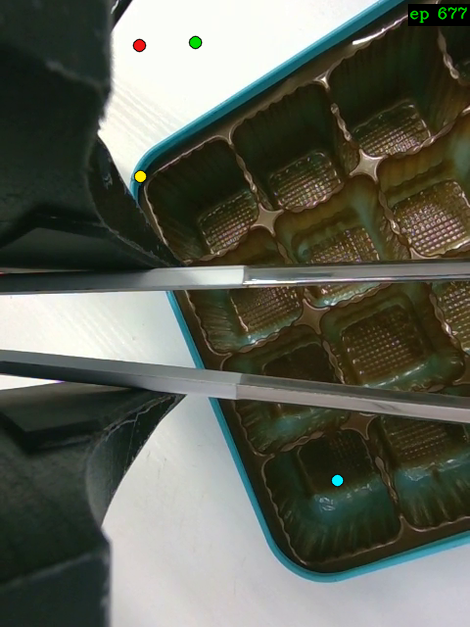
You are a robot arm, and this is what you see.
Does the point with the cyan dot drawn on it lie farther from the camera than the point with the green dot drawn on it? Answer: no
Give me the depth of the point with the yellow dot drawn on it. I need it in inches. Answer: around 7.1 in
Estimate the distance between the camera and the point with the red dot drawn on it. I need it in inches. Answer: around 10.1 in
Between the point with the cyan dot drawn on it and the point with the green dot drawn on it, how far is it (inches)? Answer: around 9.7 in
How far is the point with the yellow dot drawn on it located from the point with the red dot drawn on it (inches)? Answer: around 5.0 in
